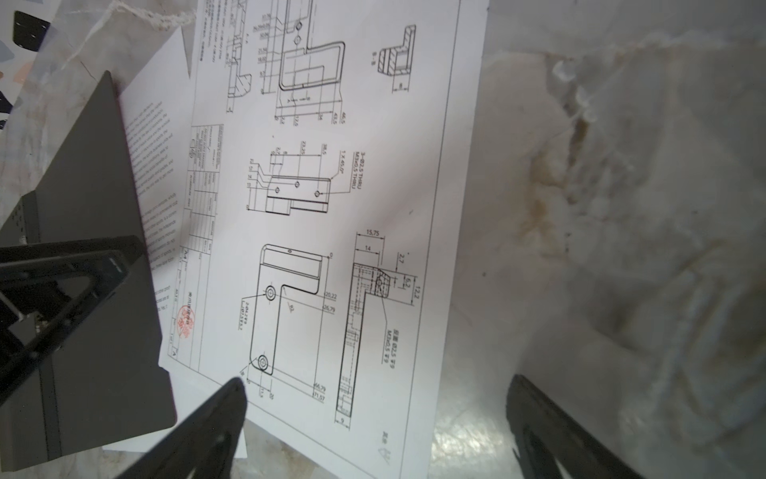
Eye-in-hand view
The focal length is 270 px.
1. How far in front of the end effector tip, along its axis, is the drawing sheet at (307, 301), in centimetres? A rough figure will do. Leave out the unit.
5
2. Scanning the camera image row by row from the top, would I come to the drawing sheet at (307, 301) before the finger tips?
yes
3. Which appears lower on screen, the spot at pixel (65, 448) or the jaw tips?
the spot at pixel (65, 448)
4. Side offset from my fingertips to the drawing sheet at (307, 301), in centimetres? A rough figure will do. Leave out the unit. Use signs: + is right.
-4
